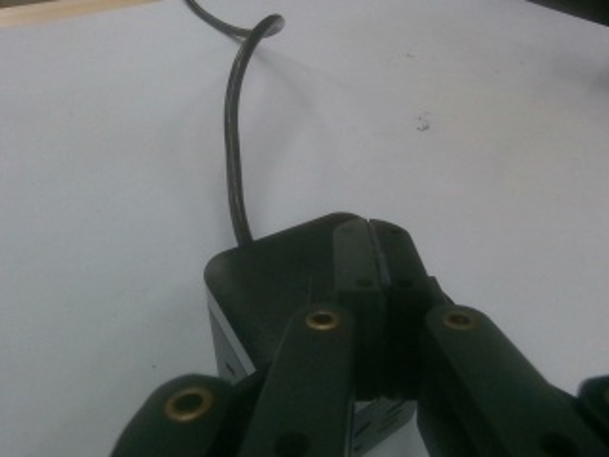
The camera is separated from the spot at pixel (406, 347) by 80 mm.
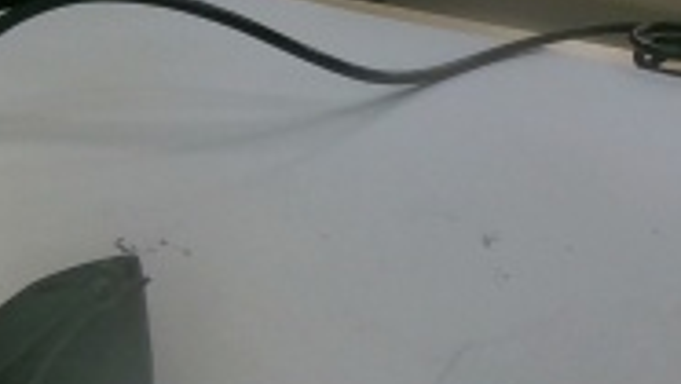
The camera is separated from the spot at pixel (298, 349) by 236 mm.
